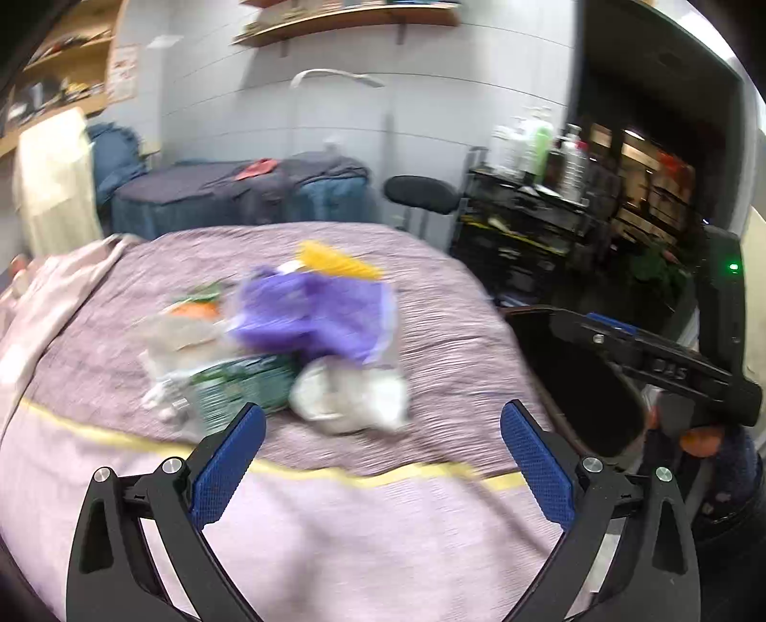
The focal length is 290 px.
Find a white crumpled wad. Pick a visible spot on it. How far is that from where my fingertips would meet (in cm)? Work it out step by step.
Where the fingertips would meet: pixel (384, 397), depth ≈ 13.1 cm
White crumpled wad: pixel (350, 397), depth ≈ 20.1 cm
Forward = object depth - fingertip depth = 20.1 - 13.1 = 7.0 cm
Right of the fingertips ≈ -2.4 cm
Down from the fingertips ≈ 1.9 cm
Distance = √(forward² + right² + down²) = √(7.0² + (-2.4)² + 1.9²) = 7.6 cm
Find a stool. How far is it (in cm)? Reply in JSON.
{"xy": [422, 193], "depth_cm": 103.5}
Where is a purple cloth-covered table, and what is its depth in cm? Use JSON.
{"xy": [431, 334], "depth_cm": 30.6}
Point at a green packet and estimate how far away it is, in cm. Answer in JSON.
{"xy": [240, 383], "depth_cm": 17.9}
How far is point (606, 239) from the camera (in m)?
2.207
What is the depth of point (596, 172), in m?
1.921
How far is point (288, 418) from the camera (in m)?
0.221
